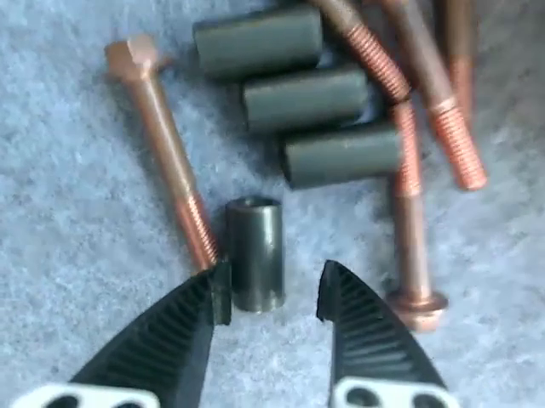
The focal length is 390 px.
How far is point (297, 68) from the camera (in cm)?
10.6
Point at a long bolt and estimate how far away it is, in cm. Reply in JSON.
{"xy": [166, 144], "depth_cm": 11.0}
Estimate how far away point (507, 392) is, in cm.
15.0
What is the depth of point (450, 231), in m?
0.133
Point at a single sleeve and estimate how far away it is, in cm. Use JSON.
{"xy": [256, 246], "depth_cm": 11.7}
